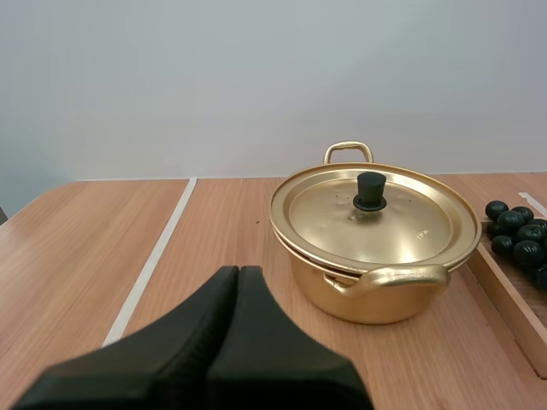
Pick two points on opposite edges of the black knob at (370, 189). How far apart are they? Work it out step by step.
Actual size ≈ 3.3 cm
Edges: (370, 172), (370, 211)
Size in the image = 211 - 172 = 39 px
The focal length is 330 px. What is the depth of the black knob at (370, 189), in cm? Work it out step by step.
Depth = focal length * actual size / size in the image = 330 * 3.3 / 39 = 27.9 cm
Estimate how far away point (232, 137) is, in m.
0.470
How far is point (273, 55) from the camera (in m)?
0.410
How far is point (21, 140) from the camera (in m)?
0.477
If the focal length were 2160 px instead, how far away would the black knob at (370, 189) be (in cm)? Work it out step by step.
Depth = focal length * actual size / size in the image = 2160 * 3.3 / 39 = 182.8 cm
